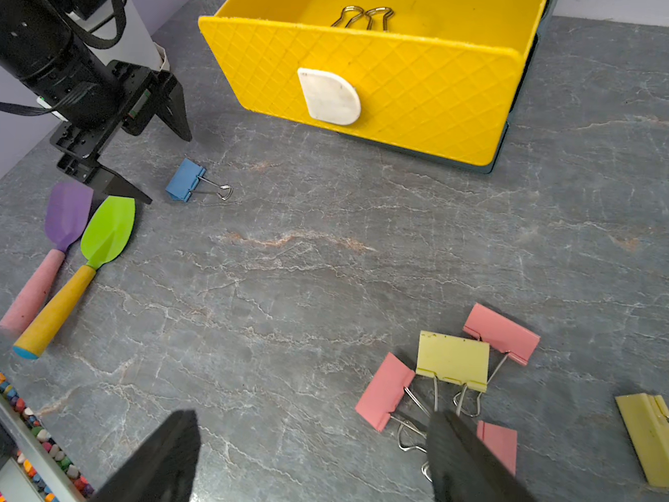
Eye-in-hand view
Which way should the camera turn, left or right, for the pale yellow binder clip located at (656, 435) to still be visible after whatever is at the centre of the current view has left the frame?
=> right
Compared with panning left, does panning the camera right carry more or less chance of the pale yellow binder clip blocking the middle of the view?
=> more
